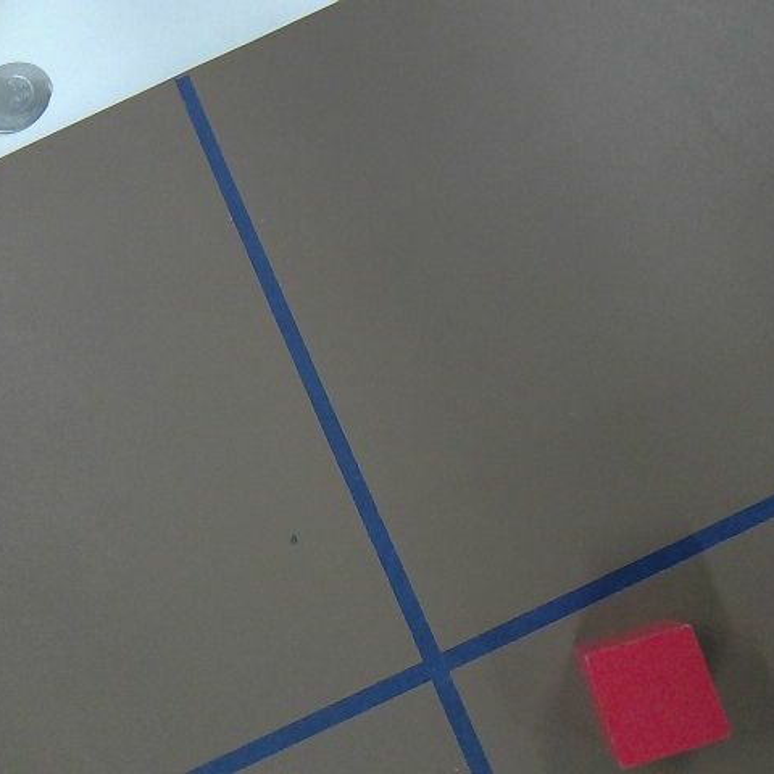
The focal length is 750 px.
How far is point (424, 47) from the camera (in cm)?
48.2
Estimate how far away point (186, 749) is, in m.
0.396
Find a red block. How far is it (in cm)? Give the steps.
Location: (650, 681)
Opposite edges: (599, 711), (708, 671)
Span in pixels = √((708 − 599)² + (711 − 671)²) = 116 px
Actual span ≈ 5.2 cm
Distance = focal length × actual span / span in pixels = 750 × 5.2 / 116 = 33.6 cm
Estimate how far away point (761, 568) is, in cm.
38.7
